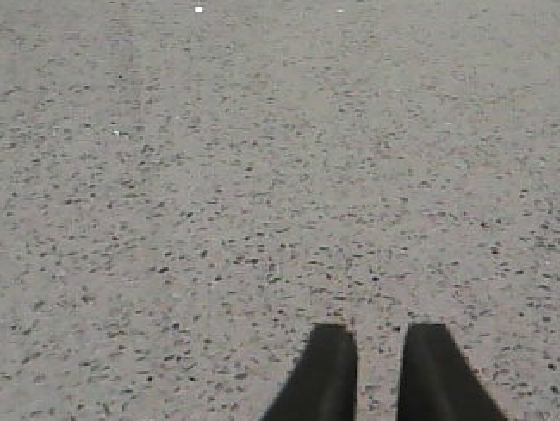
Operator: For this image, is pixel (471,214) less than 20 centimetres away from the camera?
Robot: no
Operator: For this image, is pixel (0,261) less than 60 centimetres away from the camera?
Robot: yes
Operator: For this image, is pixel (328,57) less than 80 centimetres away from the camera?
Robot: yes
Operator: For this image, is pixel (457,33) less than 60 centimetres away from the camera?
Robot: yes
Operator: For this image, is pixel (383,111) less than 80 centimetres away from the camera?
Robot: yes
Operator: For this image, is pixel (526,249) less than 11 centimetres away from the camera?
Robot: no
